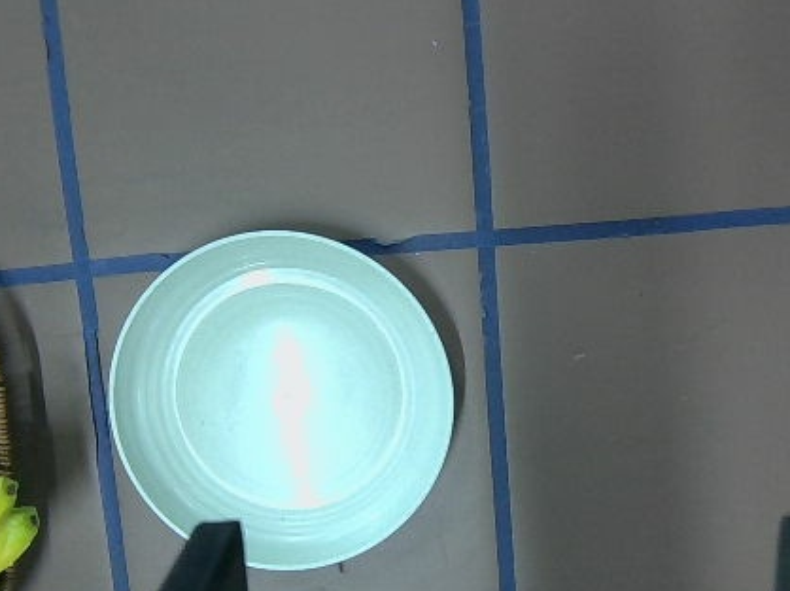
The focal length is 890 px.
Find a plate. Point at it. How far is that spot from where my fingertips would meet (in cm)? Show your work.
Where the fingertips would meet: pixel (509, 538), depth ~ 15.9 cm
Plate: pixel (282, 384), depth ~ 52.1 cm
Forward = object depth - fingertip depth = 52.1 - 15.9 = 36.2 cm
Right of the fingertips ~ -10.8 cm
Down from the fingertips ~ -0.3 cm
Straight-line distance = sqrt(forward**2 + right**2 + down**2) = sqrt(36.2**2 + (-10.8)**2 + (-0.3)**2) = 37.8 cm
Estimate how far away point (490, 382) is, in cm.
52.3
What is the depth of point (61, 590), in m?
0.55
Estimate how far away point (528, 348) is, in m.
0.52
